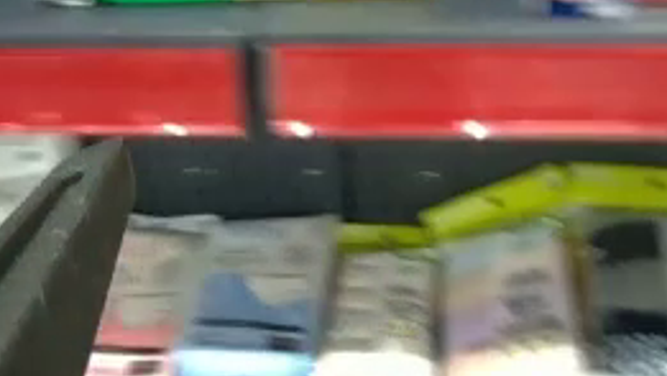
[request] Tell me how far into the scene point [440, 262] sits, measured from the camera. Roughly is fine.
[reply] 785 mm
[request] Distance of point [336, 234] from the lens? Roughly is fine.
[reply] 810 mm
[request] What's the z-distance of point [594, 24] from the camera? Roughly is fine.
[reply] 376 mm
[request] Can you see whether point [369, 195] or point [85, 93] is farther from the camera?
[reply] point [369, 195]
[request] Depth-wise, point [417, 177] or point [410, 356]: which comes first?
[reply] point [410, 356]
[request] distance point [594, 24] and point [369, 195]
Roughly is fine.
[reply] 469 mm
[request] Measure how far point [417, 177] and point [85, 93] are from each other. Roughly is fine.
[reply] 455 mm
